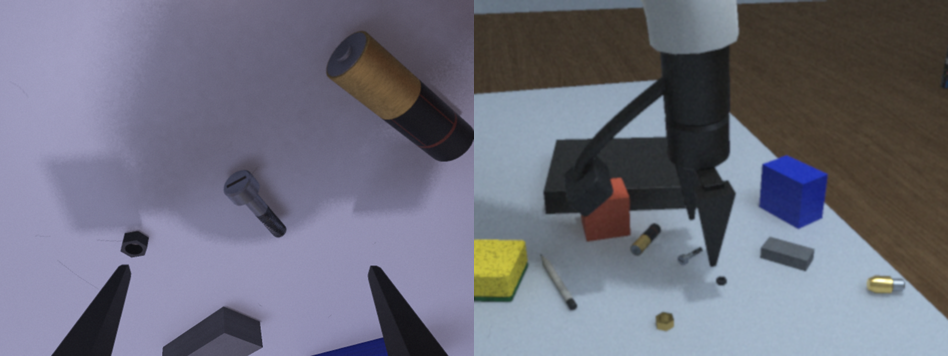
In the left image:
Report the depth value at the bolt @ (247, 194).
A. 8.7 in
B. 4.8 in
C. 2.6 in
B
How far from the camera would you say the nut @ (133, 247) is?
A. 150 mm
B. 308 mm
A
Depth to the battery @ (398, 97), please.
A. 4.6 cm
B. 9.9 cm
B
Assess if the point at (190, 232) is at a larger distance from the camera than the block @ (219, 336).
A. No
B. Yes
A
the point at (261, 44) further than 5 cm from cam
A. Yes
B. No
A
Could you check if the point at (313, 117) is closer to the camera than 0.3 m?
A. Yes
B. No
A
